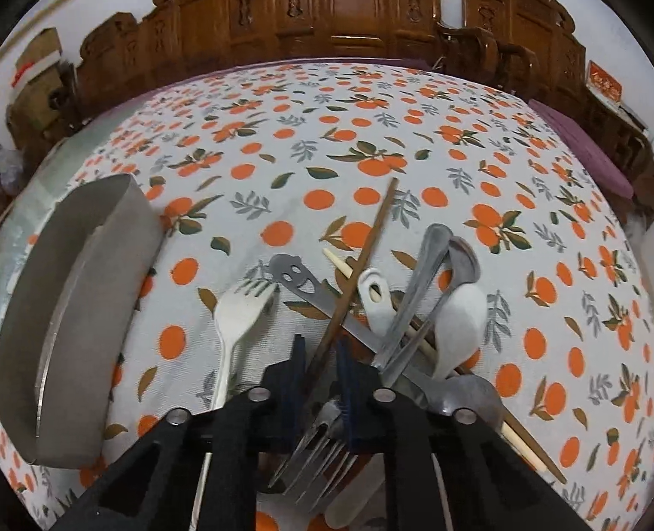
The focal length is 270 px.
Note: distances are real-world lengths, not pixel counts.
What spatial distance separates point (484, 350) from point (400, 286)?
6.2 cm

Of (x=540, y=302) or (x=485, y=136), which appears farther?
(x=485, y=136)

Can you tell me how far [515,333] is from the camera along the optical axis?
12.5cm

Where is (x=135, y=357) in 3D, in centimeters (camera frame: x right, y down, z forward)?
(-11.9, 5.6, 12.5)

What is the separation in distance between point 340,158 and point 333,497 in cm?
23.7

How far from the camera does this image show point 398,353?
118 millimetres

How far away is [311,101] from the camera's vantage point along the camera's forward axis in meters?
0.292

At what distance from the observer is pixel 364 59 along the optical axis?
0.788 meters

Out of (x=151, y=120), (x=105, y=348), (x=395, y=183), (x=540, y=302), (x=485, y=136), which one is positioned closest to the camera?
(x=105, y=348)

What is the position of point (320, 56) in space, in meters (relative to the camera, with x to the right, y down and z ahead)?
(-0.018, -0.873, 0.850)

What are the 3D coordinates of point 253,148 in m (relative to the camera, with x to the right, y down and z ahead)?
(-0.070, -0.115, 0.233)

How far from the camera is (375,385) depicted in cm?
8.5

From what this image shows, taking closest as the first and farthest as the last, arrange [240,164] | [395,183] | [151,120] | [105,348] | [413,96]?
[105,348] → [395,183] → [240,164] → [413,96] → [151,120]

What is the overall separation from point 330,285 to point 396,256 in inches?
1.76

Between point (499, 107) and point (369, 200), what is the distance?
37.3 centimetres

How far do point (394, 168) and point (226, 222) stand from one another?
5.50 inches

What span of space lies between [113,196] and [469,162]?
31.9cm

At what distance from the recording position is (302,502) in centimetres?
8.6

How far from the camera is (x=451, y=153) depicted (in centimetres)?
22.2

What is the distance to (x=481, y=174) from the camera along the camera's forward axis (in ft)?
0.673

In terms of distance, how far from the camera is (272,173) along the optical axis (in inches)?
8.14

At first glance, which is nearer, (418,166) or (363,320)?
(363,320)
